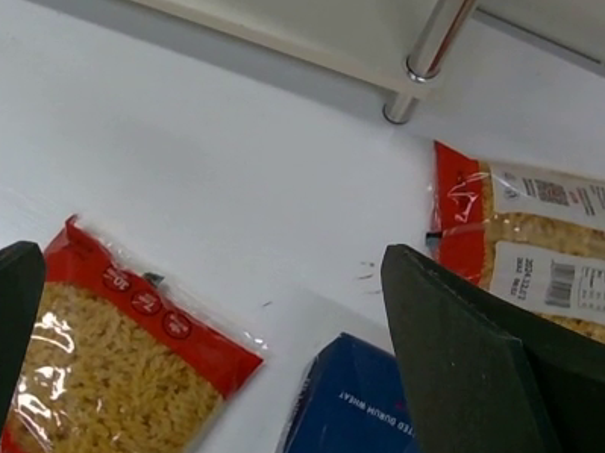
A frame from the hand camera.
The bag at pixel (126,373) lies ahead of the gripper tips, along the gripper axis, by 0.07 m.
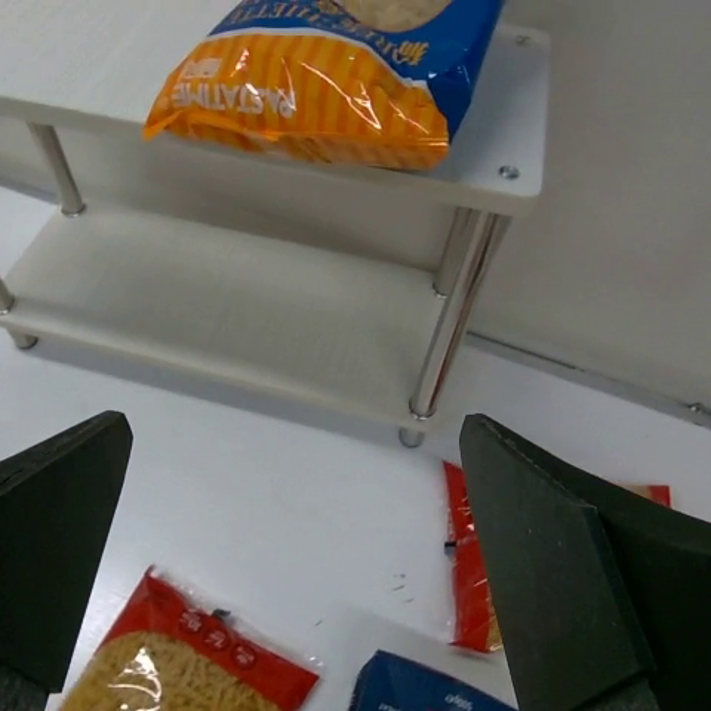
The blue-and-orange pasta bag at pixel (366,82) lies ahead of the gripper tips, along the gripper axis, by 0.20 m.
